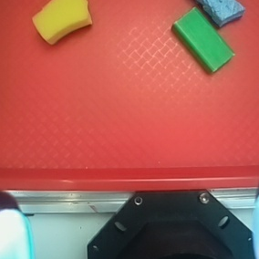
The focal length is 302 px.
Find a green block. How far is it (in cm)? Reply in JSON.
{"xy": [203, 39], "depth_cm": 29.5}
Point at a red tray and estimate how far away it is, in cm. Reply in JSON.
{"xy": [134, 131], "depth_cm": 29.4}
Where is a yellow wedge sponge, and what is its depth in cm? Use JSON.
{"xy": [61, 14], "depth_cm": 28.7}
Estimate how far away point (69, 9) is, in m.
0.288
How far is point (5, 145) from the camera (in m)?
0.291
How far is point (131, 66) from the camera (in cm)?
30.2
